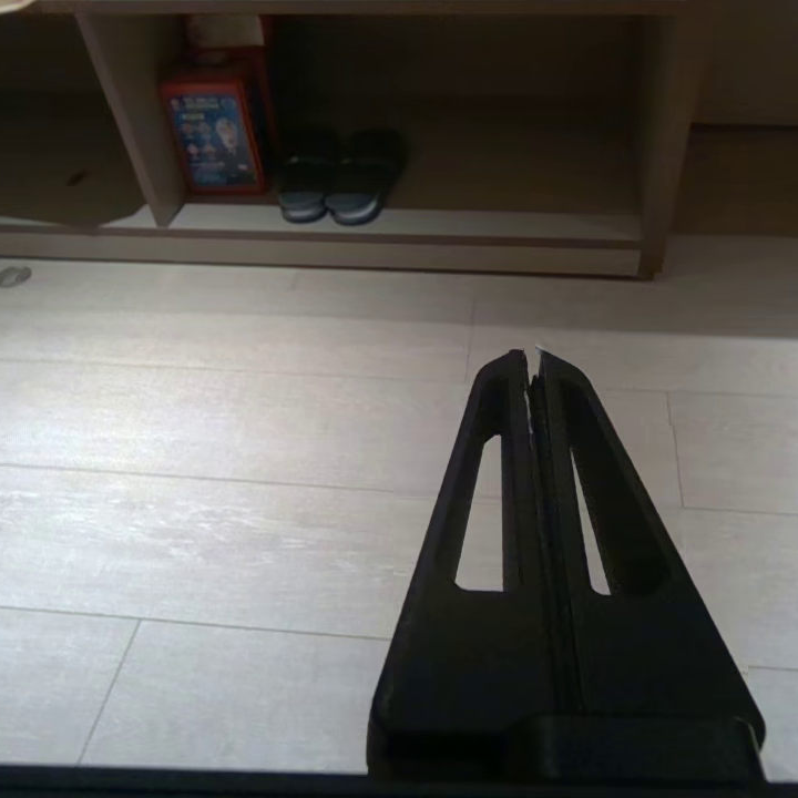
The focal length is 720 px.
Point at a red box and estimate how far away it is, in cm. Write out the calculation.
Position in the image: (215, 112)
Edge pixels: (176, 142), (267, 120)
Apparent span = √((267 - 176)² + (142 - 120)²) = 94 px
Real span ≈ 15.3 cm
Depth = focal length × real span / apparent span = 720 × 15.3 / 94 = 117.2 cm
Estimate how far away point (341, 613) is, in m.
0.801
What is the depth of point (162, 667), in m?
0.762
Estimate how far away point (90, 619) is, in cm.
80.2
